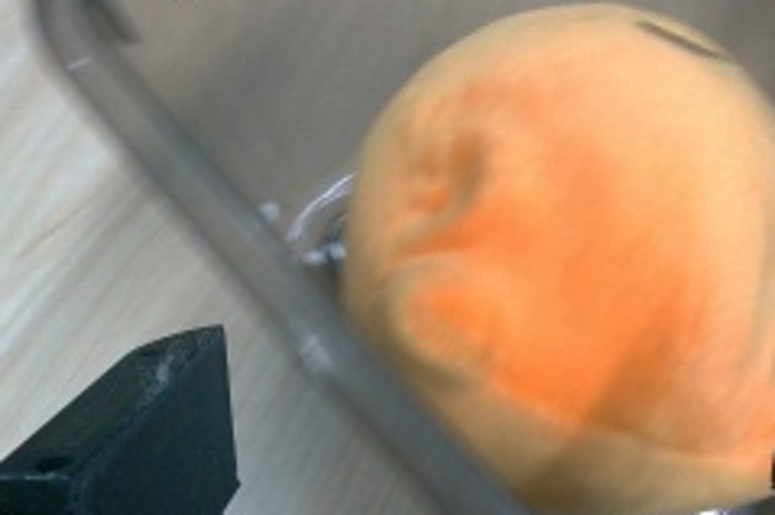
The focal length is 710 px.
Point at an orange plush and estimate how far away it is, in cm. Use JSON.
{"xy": [572, 276], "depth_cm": 13.8}
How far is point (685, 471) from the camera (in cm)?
14.4
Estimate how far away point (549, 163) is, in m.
0.143
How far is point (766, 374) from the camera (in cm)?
14.8
